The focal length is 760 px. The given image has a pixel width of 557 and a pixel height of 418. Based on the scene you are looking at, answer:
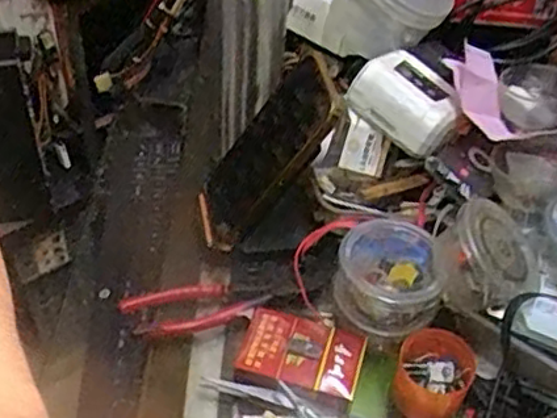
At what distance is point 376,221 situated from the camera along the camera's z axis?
1.912 feet

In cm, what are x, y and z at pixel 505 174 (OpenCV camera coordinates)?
(16.9, -2.6, 56.4)

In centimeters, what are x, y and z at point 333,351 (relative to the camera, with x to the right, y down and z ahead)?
(4.0, 10.4, 55.3)

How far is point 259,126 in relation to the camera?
691 mm

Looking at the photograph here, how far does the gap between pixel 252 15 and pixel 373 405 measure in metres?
0.314

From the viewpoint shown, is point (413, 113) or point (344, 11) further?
point (344, 11)

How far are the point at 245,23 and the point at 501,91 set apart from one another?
223 millimetres

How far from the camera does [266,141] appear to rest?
694 mm

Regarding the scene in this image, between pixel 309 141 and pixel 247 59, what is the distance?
8.6cm

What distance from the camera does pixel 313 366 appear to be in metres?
0.546

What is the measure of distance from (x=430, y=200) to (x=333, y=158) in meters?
0.086

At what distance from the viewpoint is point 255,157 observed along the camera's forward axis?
71.4 centimetres

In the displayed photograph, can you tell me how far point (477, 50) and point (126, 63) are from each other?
554 millimetres

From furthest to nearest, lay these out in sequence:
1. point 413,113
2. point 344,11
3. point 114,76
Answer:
point 114,76 > point 344,11 > point 413,113

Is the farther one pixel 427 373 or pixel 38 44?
pixel 38 44

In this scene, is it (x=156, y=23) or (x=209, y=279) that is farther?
(x=156, y=23)

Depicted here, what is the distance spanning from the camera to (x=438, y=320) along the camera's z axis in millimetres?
571

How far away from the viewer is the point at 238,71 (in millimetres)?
659

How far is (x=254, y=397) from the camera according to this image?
540 millimetres

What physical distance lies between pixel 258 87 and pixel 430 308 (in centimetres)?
24.1

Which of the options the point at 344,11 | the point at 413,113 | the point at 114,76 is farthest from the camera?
the point at 114,76

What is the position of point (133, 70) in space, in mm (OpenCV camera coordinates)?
(-196, -187, 1023)

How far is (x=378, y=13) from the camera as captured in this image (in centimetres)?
64.3
